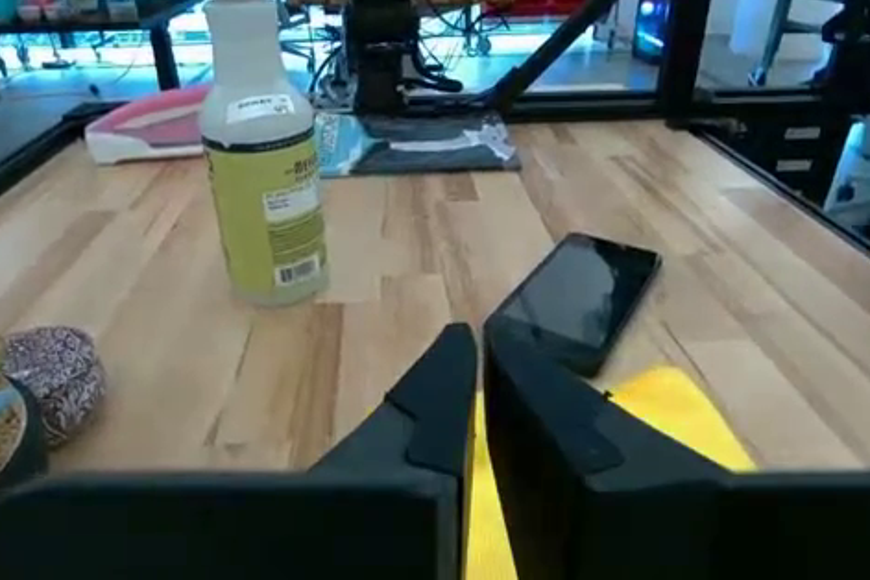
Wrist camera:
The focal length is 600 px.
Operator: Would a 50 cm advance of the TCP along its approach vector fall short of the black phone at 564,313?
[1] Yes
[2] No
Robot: 2
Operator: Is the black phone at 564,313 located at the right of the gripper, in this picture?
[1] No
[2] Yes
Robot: 2
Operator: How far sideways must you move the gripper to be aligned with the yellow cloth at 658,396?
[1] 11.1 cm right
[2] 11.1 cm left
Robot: 1
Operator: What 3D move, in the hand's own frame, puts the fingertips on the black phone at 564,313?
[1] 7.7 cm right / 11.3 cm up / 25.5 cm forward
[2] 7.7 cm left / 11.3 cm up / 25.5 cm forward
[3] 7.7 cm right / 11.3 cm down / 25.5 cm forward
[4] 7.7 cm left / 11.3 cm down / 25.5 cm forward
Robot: 3
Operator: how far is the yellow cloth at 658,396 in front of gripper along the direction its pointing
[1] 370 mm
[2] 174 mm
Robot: 2
